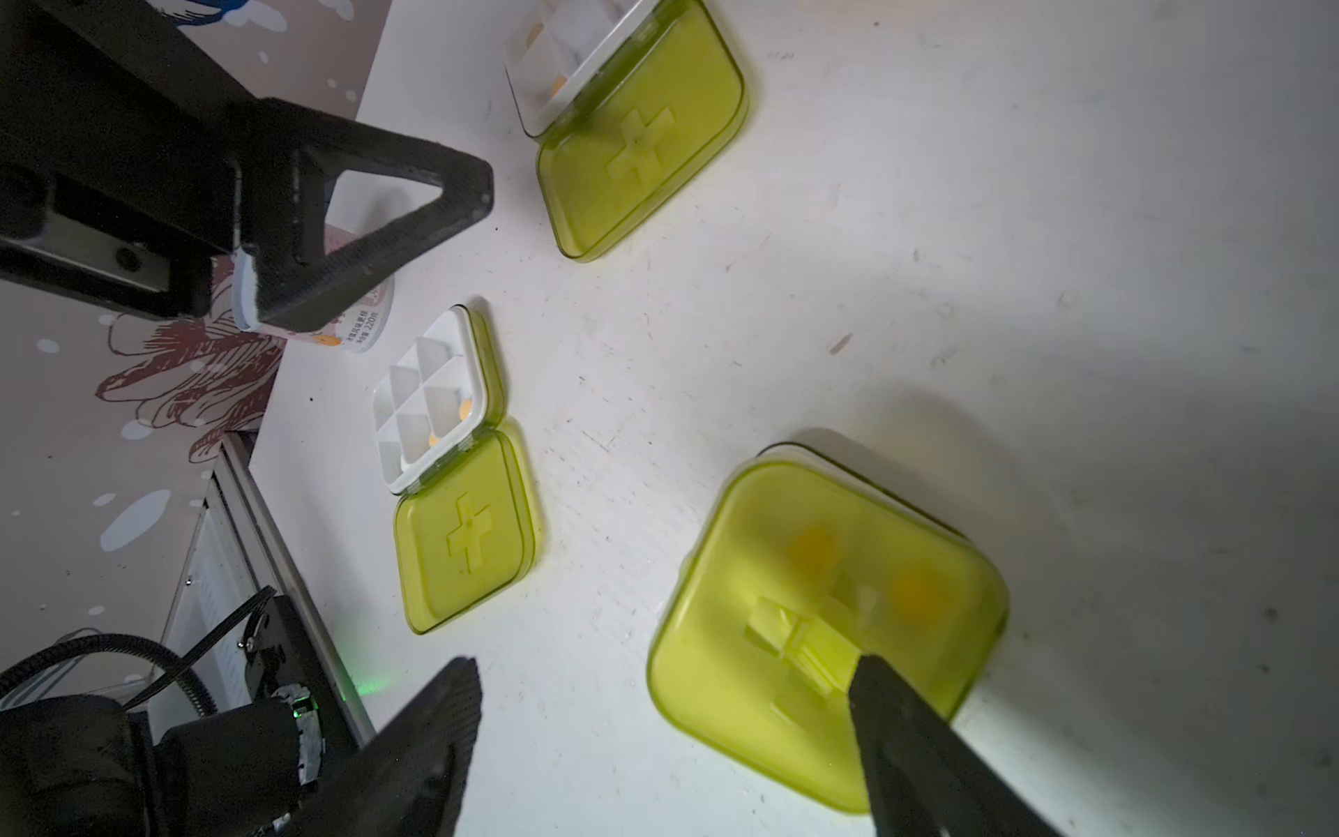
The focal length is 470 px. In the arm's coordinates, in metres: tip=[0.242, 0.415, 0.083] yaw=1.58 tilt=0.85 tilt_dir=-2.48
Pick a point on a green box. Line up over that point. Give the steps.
Green box: at (825, 624)
Where the gripper would land: (789, 617)
Gap right in the image ≈ 0.017 m
Gap up in the image ≈ 0.004 m
Image right, in the arm's axes = (cos(yaw), sin(yaw)) = (cos(1.58), sin(1.58)) = (-0.009, 1.000)
Image up, in the arm's axes = (-sin(yaw), cos(yaw)) = (-1.000, -0.009)
Move = gap right · image right + gap up · image up = 0.017 · (-0.009, 1.000) + 0.004 · (-1.000, -0.009) = (-0.004, 0.017) m
New position = tip + move = (0.242, 0.415) + (-0.004, 0.017) = (0.238, 0.432) m
Length of the move = √((-0.004)² + 0.017²) = 0.017 m
Lined up to begin with (within 0.02 m)? 0.017 < 0.02, so yes
